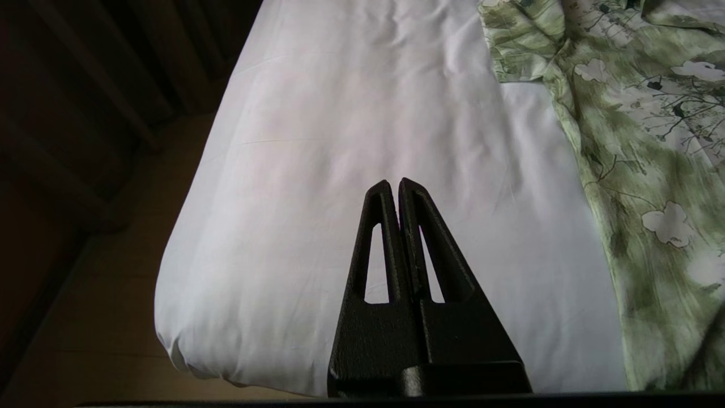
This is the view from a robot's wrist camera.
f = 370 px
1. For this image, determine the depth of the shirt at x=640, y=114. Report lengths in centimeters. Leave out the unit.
39.0
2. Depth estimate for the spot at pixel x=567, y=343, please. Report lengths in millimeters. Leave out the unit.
263
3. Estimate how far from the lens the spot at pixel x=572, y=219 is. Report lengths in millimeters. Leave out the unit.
316
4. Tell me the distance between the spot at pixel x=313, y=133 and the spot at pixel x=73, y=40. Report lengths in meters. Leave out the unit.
0.909
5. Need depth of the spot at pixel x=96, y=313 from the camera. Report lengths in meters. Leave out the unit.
0.936
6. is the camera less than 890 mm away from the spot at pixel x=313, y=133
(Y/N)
Y
